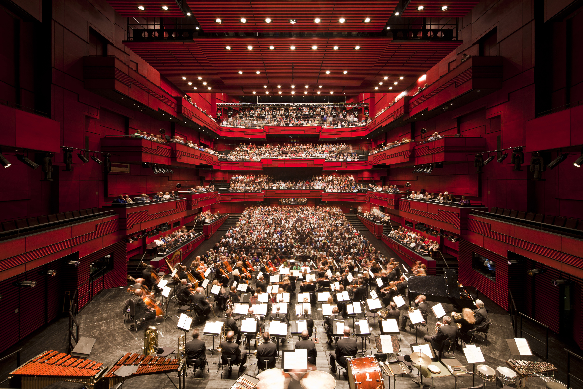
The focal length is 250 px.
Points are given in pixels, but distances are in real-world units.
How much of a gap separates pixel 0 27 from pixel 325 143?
29.1 metres

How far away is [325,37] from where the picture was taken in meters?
11.9

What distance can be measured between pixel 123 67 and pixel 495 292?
19.8 metres

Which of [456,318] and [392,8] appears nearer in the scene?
[456,318]

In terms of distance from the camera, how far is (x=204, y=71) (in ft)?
52.6

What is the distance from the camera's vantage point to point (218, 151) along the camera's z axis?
3127 centimetres

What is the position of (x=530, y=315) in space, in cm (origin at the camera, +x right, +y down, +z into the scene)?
(893, 451, 941)

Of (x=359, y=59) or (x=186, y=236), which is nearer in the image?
(x=359, y=59)

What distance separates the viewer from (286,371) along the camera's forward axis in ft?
16.6

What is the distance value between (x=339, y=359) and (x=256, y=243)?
36.5ft

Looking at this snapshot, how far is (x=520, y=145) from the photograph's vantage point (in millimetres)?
10242

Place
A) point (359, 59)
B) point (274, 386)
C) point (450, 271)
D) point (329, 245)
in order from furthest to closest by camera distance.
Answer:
point (329, 245), point (359, 59), point (450, 271), point (274, 386)

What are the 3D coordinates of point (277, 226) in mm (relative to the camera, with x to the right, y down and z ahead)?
(-1164, 2550, 20406)

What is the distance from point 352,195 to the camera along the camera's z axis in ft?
89.1

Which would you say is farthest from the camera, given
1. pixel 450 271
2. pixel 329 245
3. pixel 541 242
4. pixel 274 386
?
pixel 329 245

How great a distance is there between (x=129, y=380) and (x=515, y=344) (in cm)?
928

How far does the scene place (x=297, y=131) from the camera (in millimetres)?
30750

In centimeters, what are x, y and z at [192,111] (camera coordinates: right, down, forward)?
(-811, -684, 2075)

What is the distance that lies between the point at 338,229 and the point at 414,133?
389 inches

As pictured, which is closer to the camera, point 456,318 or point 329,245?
point 456,318

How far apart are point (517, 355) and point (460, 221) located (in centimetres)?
568

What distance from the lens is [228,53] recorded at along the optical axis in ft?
43.9

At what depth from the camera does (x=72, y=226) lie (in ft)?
29.7
